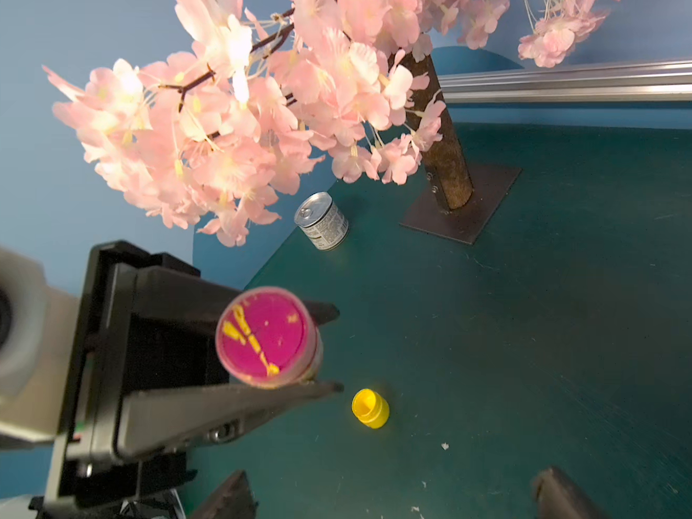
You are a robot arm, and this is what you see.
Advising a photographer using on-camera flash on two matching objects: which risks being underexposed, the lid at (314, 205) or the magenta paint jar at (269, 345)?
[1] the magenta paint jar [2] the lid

2

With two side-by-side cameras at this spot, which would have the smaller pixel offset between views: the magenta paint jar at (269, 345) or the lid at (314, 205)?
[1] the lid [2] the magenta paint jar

1

